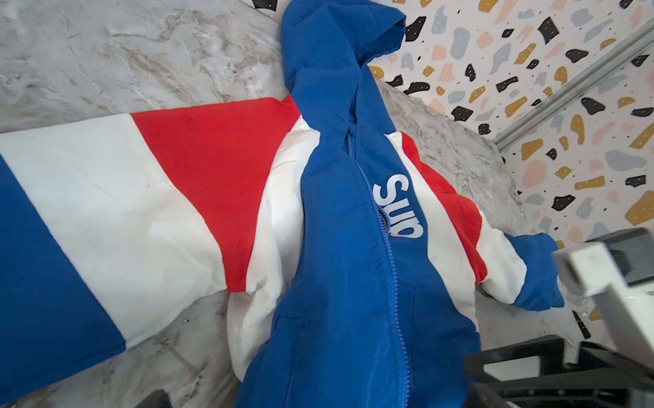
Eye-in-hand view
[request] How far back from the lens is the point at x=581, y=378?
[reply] About 17.1 cm
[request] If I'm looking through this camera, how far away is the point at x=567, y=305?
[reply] About 57.8 cm
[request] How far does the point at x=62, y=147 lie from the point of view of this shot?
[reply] About 21.0 cm
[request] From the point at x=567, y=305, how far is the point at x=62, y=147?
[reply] About 78.5 cm
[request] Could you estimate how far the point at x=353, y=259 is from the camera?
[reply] About 23.8 cm
